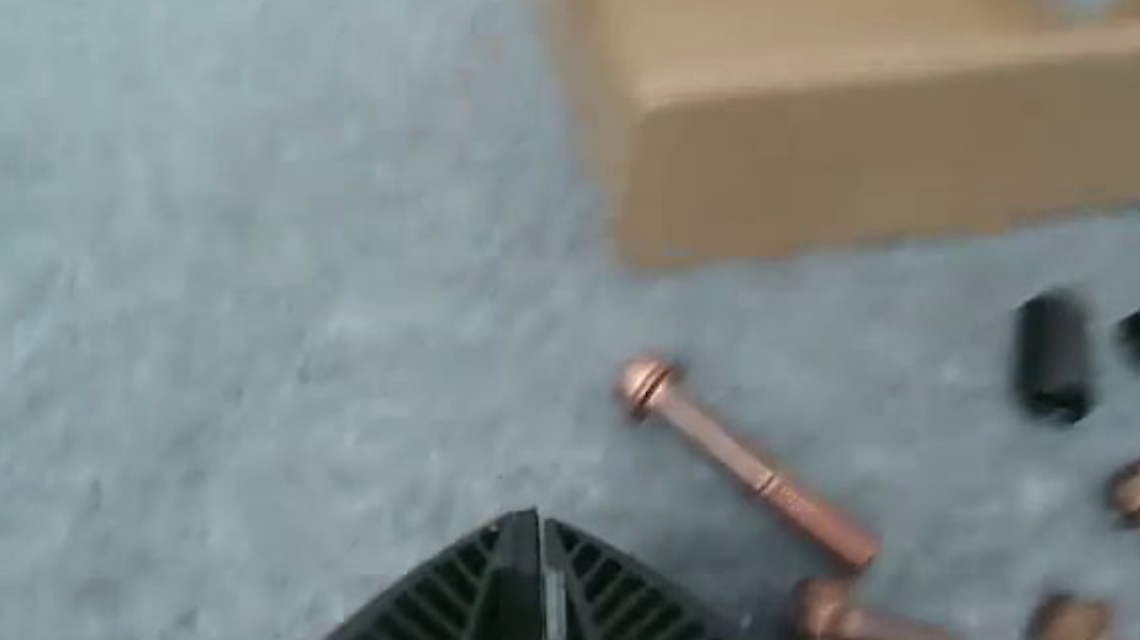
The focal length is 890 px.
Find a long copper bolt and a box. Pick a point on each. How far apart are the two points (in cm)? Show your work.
Long copper bolt: at (648, 384), depth ≈ 22.5 cm
Box: at (799, 76), depth ≈ 22.0 cm
Gap in the image plane ≈ 8.4 cm
Depth gap = 22.5 - 22.0 = 0.5 cm
Total distance = √(gap in the image plane² + depth gap²) = √(8.4² + 0.5²) = 8.4 cm
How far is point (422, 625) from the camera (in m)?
0.106
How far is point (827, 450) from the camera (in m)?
0.235
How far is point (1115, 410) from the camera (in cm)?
24.7
